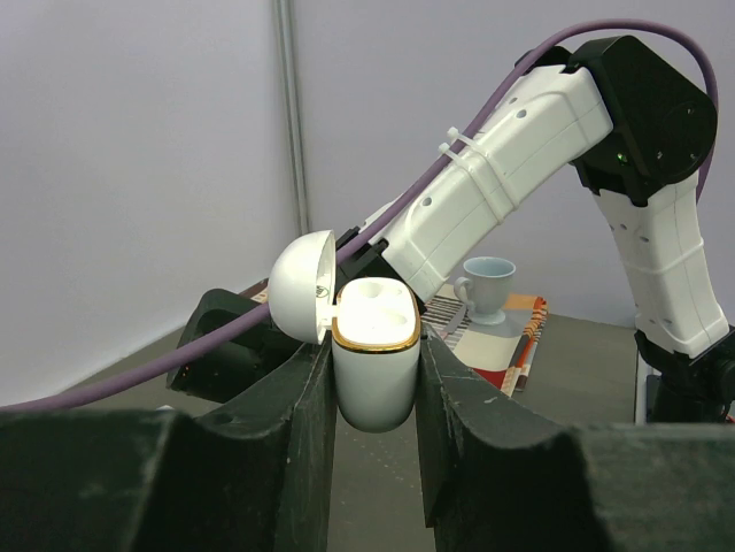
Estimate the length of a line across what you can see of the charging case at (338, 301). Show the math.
Actual span ≈ 5.8 cm
Edge pixels: (294, 240), (413, 403)
Span in pixels = sqrt((413 - 294)^2 + (403 - 240)^2) = 202 px
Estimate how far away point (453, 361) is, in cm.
10.8
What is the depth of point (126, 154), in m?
0.69
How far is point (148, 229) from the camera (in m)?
0.74
